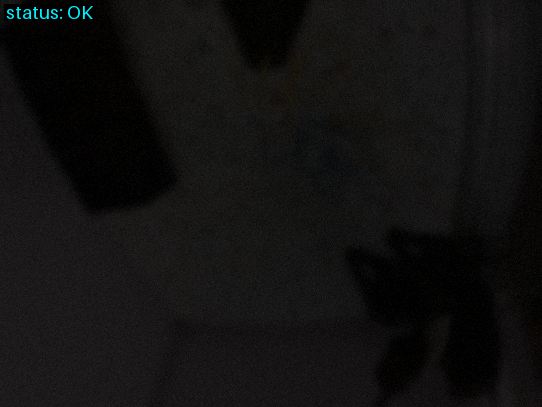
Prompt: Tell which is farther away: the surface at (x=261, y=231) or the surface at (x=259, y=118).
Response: The surface at (x=261, y=231) is further.

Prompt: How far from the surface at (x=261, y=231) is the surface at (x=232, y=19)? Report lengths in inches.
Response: Just about 18.5 inches.

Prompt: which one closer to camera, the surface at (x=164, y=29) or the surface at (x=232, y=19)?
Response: The surface at (x=232, y=19) is nearer the lens.

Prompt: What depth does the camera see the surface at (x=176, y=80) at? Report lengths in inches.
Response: 14.5 inches or so.

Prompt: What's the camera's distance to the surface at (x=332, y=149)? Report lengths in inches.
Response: 16.1 inches.

